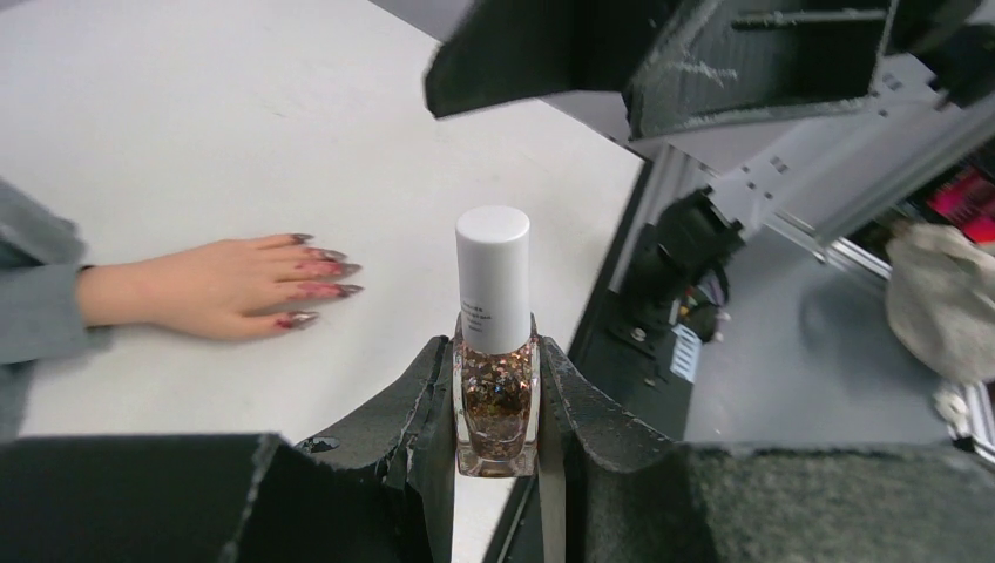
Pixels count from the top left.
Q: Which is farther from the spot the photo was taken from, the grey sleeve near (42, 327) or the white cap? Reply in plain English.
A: The farther one is the grey sleeve.
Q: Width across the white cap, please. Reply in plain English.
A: Just about 15 millimeters.
